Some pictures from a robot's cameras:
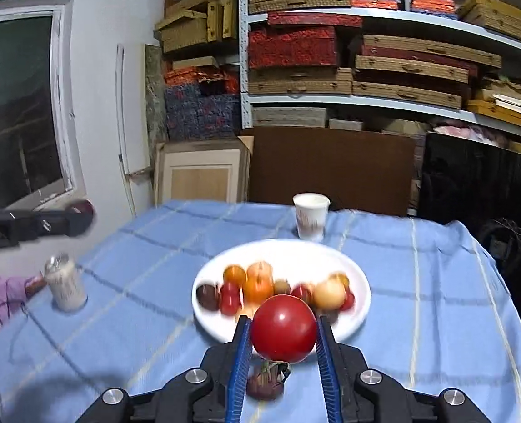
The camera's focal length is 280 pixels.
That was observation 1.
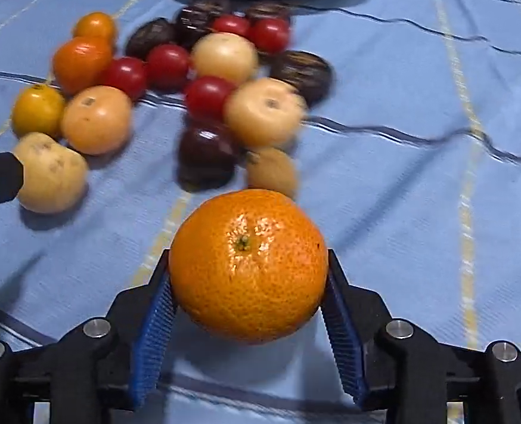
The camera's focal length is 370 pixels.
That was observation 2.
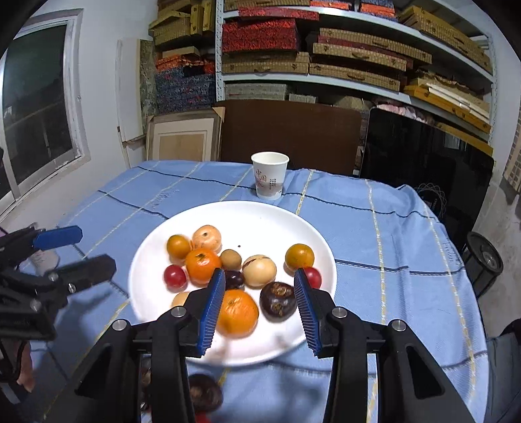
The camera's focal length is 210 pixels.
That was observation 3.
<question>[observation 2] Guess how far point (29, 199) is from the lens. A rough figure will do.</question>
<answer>Its depth is about 15 cm.</answer>
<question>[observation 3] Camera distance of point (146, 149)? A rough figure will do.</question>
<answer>Around 137 cm.</answer>
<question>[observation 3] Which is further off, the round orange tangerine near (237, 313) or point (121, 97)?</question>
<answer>Point (121, 97) sits farther back.</answer>
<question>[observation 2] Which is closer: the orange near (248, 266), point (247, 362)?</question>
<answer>The orange near (248, 266).</answer>
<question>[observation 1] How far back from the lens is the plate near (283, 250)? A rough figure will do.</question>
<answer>The camera is 49 cm from the plate near (283, 250).</answer>
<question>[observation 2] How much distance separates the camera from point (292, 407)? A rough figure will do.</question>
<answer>The depth is 12 cm.</answer>
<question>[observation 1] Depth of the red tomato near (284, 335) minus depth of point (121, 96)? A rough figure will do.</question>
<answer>Close to -130 cm.</answer>
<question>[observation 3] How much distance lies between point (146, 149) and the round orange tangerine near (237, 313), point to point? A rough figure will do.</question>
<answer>Roughly 158 cm.</answer>
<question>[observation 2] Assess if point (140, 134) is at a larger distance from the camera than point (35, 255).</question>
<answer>Yes</answer>
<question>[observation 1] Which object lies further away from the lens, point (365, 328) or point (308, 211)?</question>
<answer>Point (308, 211) is further away.</answer>
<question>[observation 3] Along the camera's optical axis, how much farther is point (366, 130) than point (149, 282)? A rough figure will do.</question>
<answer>Looks like 76 cm.</answer>
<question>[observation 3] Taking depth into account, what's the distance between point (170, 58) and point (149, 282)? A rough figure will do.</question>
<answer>It's about 167 cm.</answer>
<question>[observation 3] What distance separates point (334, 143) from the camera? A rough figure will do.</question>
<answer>108 cm, roughly.</answer>
